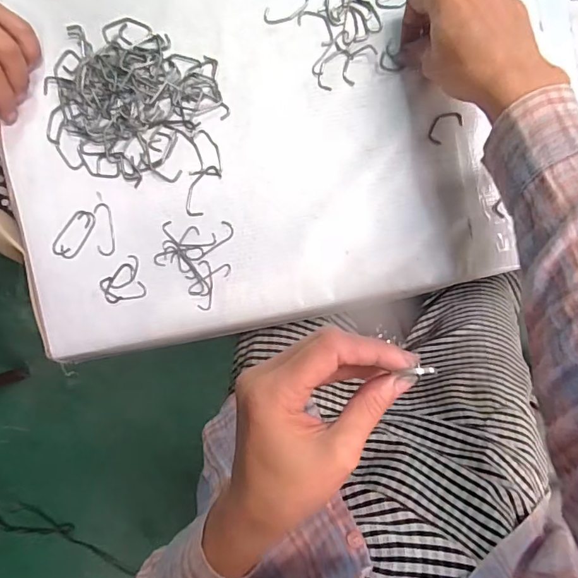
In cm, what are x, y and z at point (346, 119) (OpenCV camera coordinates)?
(4.8, -13.8, 37.1)

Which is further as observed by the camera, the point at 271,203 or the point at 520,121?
the point at 271,203

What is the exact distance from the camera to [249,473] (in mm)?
222

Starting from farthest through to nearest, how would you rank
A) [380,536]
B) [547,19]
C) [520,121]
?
[547,19] → [380,536] → [520,121]

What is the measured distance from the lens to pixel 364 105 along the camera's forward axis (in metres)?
0.369

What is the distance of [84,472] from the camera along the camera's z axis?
1256 millimetres

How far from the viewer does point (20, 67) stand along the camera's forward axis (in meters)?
0.365

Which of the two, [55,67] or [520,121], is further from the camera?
[55,67]

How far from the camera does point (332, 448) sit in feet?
0.721

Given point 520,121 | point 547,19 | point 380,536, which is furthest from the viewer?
point 547,19

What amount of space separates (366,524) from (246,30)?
395mm

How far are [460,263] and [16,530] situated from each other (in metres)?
1.389

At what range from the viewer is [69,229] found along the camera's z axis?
390 mm

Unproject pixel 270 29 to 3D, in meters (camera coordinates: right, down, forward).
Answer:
(-0.014, -0.212, 0.375)

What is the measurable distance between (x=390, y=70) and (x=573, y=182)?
18.4 cm

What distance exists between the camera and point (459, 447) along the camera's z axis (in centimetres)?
41.7

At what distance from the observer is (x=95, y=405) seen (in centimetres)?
127.1

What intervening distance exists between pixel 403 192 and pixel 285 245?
0.348ft

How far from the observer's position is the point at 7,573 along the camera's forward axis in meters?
1.244

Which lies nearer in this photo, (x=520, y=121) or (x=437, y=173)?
(x=520, y=121)

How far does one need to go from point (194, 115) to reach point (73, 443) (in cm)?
114.7

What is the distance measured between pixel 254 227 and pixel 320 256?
59 mm

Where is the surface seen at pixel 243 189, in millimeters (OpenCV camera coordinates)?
(-36, -82, 380)
